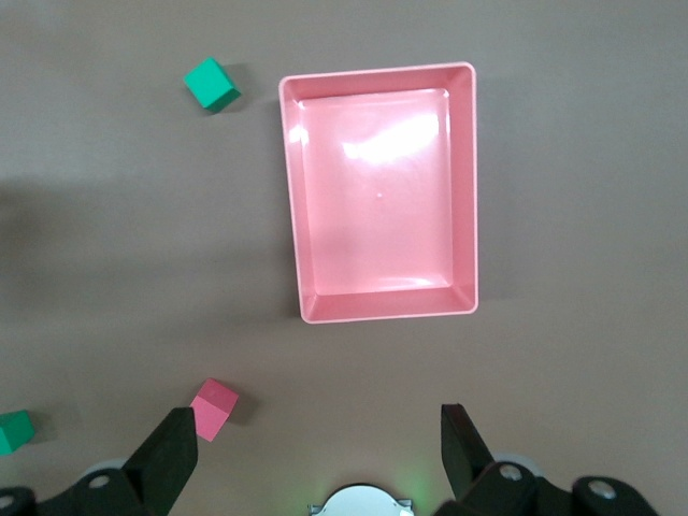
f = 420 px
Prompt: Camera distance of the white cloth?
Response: I can't spot any white cloth.

Prompt: How far is the spot at pixel [653, 144] from where the picture was taken?
Response: 60.7 cm

Prompt: So how far away from us is the pink tray in this picture?
Response: 62.9 cm

Prompt: Where in the image do you see a green cube, and how far from the camera (in cm)?
Response: [212, 84], 55.5 cm

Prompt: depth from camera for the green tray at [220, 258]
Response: No green tray in view, so I can't say.

